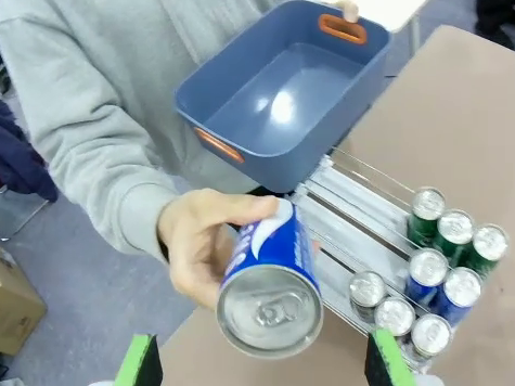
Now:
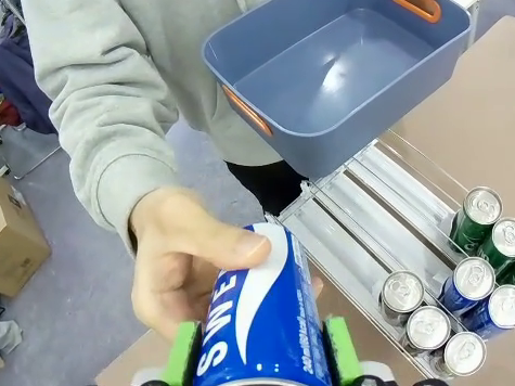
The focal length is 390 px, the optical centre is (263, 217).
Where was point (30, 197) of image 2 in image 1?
[20, 257]
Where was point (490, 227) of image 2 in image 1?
[436, 221]
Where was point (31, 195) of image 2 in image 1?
[20, 255]
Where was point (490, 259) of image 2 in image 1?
[443, 250]
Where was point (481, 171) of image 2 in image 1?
[432, 174]
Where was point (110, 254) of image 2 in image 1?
[103, 303]
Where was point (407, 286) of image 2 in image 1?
[370, 283]
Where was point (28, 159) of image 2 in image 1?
[13, 221]
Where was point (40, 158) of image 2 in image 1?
[24, 219]
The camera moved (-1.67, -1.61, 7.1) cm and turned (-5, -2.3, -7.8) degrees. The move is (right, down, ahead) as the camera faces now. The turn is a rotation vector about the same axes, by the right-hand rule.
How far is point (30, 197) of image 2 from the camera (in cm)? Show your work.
Match in image 1: (20, 257)
Lens distortion: too large to triangulate
Depth ≈ 211.4 cm
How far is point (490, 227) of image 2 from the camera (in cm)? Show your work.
Match in image 1: (436, 221)
Lens distortion: too large to triangulate
Depth ≈ 42.7 cm
